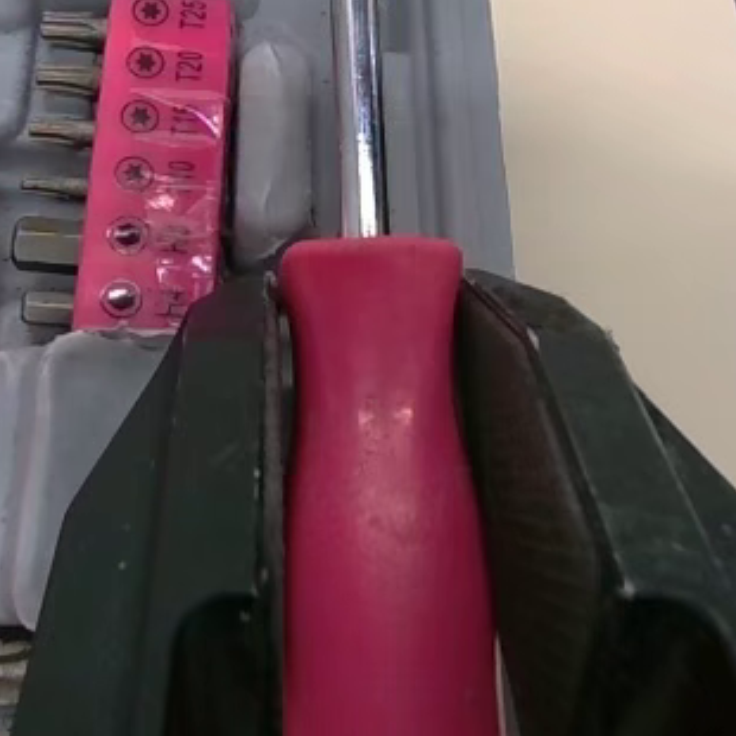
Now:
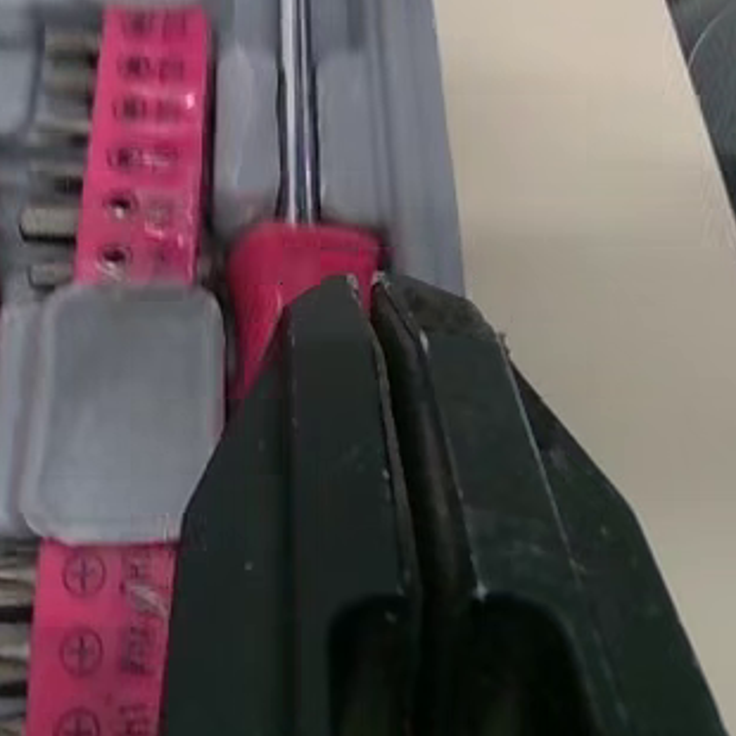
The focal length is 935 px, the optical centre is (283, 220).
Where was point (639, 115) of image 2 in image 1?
[699, 122]
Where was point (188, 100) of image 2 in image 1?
[207, 107]
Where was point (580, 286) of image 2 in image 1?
[628, 319]
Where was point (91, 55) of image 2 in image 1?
[95, 43]
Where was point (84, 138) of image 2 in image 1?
[87, 146]
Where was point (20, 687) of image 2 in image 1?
out of view
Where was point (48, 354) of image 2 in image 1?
[45, 415]
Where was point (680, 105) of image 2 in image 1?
out of view
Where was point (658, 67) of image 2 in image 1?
[721, 67]
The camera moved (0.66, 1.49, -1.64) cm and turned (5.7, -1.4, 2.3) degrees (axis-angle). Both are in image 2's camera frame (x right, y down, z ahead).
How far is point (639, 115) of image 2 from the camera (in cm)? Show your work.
In image 1: (699, 122)
Lens distortion: small
Without the rotation = (699, 122) rotated by (-5.7, 1.4, -2.3) degrees = (721, 198)
Shift in y = 198 - 115 = 83 px
Pixels from centre = 198 - 220 = -22 px
Depth = (focal length × move down - pixels from centre × move ahead) / shift = (935 × 1.49 - (-22) × (-1.64)) / 83 = (1393.15 - 36.08) / 83 = 1357.07 / 83 = 16.4 cm
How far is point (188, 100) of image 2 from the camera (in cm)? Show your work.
In image 1: (207, 107)
Lens distortion: small
Without the rotation = (207, 107) rotated by (-5.7, 1.4, -2.3) degrees = (228, 203)
Shift in y = 203 - 100 = 103 px
Pixels from centre = 203 - 220 = -17 px
Depth = (focal length × move down - pixels from centre × move ahead) / shift = (935 × 1.49 - (-17) × (-1.64)) / 103 = (1393.15 - 27.88) / 103 = 1365.27 / 103 = 13.3 cm
